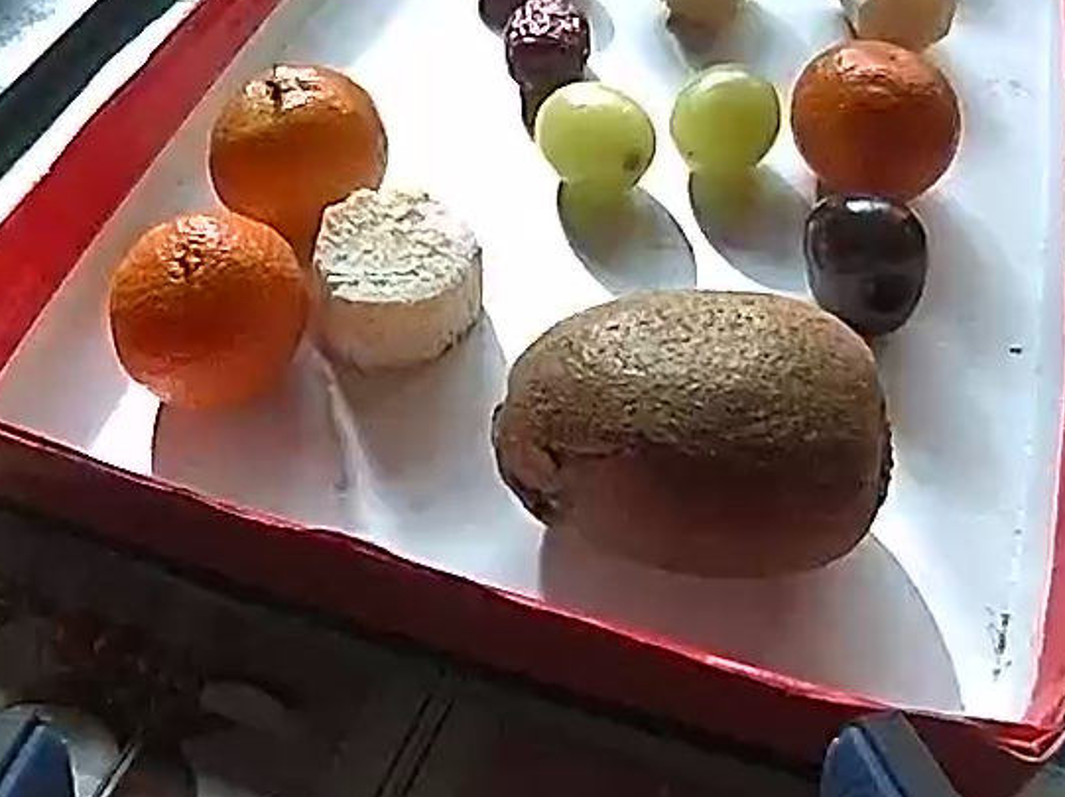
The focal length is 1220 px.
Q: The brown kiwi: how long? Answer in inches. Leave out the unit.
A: 2.4
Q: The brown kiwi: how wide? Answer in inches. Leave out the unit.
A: 1.7
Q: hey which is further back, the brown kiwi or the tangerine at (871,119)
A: tangerine
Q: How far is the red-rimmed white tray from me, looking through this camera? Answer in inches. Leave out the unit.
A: 8.5
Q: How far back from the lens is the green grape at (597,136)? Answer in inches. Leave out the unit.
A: 9.6
